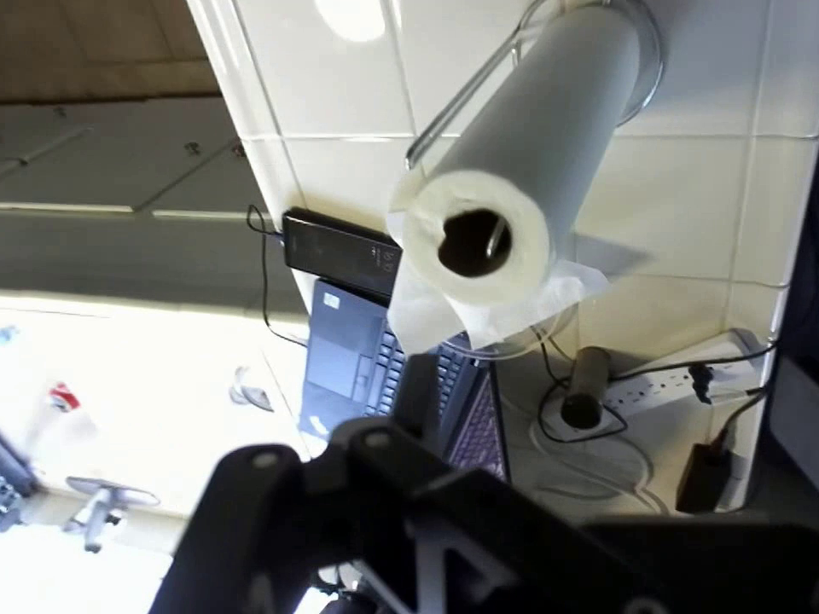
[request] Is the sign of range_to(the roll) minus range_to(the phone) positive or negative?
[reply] negative
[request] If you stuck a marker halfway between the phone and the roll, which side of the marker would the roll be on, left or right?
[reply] right
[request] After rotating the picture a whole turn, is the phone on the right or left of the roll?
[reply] left
